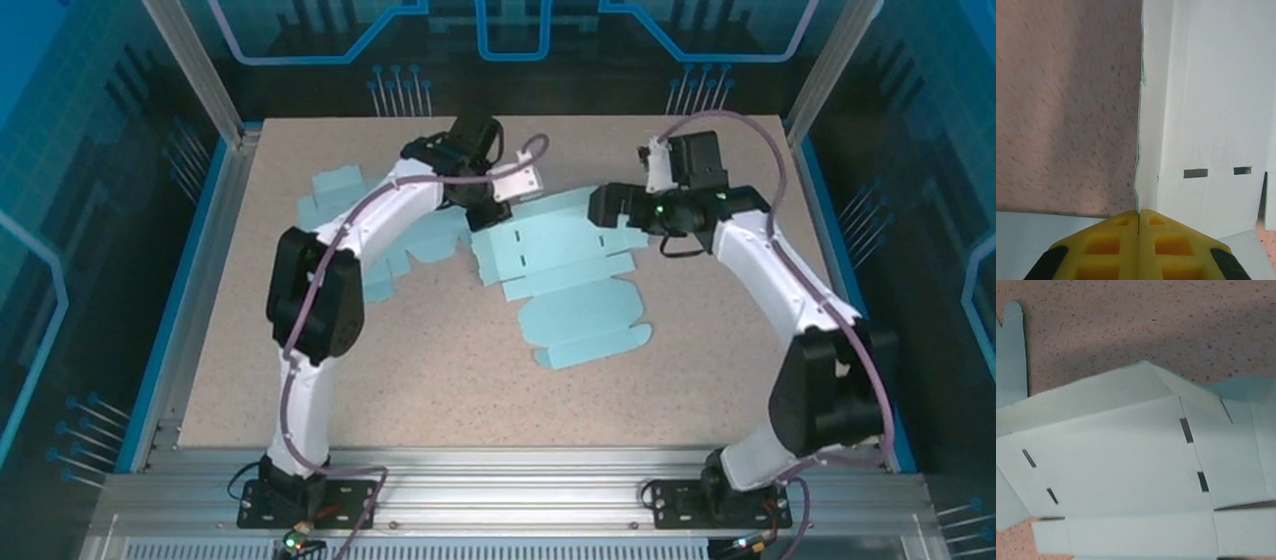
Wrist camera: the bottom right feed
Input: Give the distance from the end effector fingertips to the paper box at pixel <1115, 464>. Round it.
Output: ~6 inches
